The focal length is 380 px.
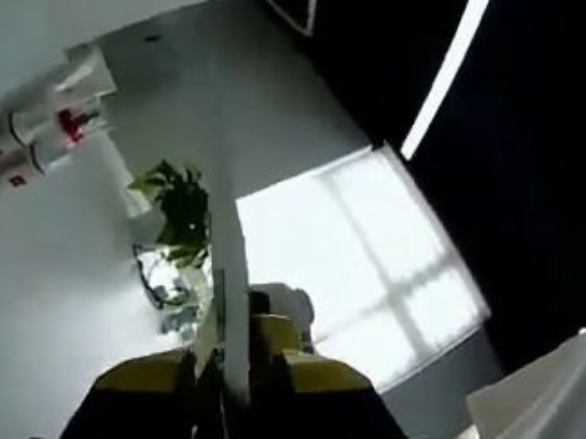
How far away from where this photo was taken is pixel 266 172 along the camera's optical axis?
9.507 ft

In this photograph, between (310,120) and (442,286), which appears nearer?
(442,286)

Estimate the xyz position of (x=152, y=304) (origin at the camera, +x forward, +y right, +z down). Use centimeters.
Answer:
(101.7, -38.8, 24.9)

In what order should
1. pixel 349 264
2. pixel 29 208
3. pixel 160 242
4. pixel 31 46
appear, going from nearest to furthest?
1. pixel 29 208
2. pixel 31 46
3. pixel 160 242
4. pixel 349 264

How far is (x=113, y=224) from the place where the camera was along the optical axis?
0.911m

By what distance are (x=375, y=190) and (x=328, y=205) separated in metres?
0.416

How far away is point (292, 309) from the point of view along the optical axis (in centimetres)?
27.1

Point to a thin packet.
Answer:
[226, 304]

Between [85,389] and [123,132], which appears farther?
[123,132]

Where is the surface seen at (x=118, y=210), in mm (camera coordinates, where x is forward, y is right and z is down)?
(1048, -513, -19)

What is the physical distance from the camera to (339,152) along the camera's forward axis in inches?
120.20

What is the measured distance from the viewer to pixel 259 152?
9.668ft

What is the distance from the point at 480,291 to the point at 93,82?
309.3 cm

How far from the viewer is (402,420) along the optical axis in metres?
2.351

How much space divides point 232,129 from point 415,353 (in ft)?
7.341

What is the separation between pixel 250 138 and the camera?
2980 millimetres

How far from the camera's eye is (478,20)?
1.543 m

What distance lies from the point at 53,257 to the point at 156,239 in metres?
0.683
